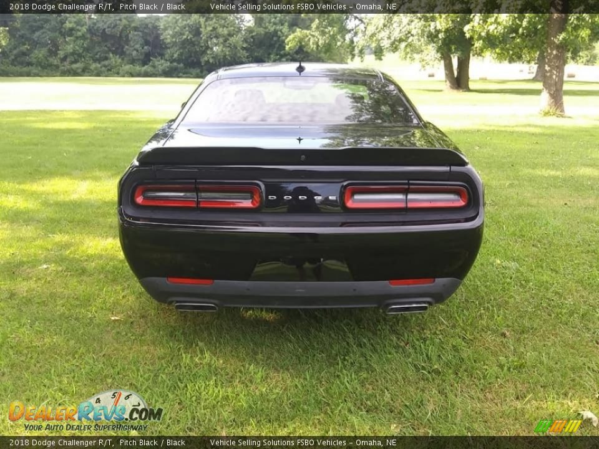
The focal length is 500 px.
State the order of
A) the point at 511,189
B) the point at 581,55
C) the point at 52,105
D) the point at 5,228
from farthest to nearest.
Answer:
1. the point at 581,55
2. the point at 52,105
3. the point at 511,189
4. the point at 5,228

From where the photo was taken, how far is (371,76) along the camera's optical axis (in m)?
3.77

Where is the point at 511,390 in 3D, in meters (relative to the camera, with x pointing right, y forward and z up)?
(1.02, 2.38, -0.80)

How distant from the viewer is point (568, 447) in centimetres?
206

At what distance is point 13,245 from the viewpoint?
4.13m

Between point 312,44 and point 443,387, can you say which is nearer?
point 443,387

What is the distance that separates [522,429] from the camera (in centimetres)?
215

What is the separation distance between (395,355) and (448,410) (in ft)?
1.50

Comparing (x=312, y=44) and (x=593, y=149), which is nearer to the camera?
(x=593, y=149)

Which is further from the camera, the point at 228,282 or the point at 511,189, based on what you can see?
the point at 511,189

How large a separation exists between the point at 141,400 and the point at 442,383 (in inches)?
56.8

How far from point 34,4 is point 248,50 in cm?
2566

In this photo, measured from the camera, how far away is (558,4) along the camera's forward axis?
1445 centimetres

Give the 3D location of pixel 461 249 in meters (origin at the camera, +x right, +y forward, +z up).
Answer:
(0.75, 2.29, -0.12)

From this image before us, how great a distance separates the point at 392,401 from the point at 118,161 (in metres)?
6.59

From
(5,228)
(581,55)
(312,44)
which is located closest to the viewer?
(5,228)

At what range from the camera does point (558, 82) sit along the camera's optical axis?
1528 centimetres

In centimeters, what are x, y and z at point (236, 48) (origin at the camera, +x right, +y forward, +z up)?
(-767, 6056, 2155)

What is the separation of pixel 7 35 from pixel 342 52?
40401 mm

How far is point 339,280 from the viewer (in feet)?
7.48

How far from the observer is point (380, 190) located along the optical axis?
87.0 inches

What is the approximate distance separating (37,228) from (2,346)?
212 centimetres

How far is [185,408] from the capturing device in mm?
2252
